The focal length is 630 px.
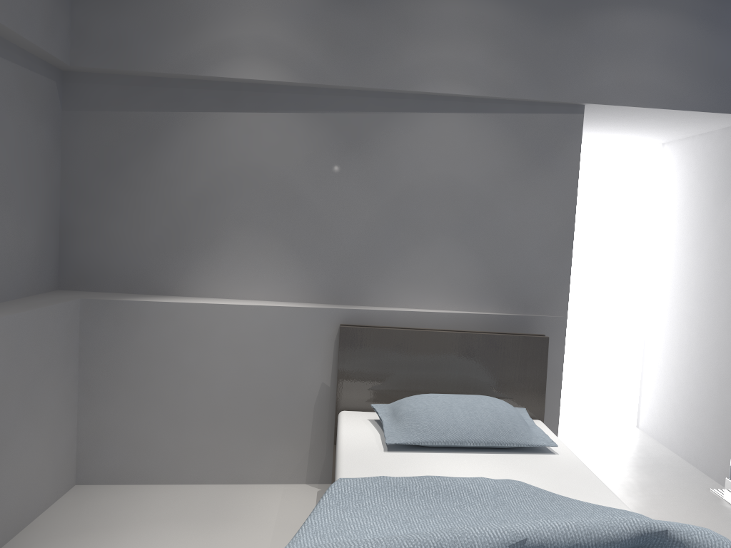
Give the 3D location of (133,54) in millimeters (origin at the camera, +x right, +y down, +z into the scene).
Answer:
(-1123, -1060, 3058)

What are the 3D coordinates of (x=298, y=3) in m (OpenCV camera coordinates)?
(-0.33, -1.32, 3.09)

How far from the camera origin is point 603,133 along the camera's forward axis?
13.4ft

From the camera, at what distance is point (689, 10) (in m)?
3.22

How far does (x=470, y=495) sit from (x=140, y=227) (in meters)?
2.13

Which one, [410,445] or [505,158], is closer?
[410,445]

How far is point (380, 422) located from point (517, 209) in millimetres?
1297

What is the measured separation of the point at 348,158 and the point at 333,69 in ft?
1.44

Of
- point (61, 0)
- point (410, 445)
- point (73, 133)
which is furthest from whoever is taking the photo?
point (73, 133)

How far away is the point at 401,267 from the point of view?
3284mm

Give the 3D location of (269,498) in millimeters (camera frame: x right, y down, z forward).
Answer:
(-456, 1066, 3007)

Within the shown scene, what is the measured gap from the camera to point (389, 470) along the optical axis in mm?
2323

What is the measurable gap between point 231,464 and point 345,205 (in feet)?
4.65

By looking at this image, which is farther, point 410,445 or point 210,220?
point 210,220

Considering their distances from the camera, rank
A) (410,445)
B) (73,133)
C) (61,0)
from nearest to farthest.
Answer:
(410,445) < (61,0) < (73,133)

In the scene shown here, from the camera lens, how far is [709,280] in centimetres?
372

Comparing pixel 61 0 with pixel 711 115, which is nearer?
pixel 61 0

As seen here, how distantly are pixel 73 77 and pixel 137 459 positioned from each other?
1.92 metres

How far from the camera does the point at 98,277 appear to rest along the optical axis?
324 cm

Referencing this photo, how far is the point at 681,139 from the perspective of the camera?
412 cm

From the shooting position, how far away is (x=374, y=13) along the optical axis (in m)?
3.12

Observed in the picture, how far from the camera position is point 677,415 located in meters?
3.99

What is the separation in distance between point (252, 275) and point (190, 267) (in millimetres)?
316
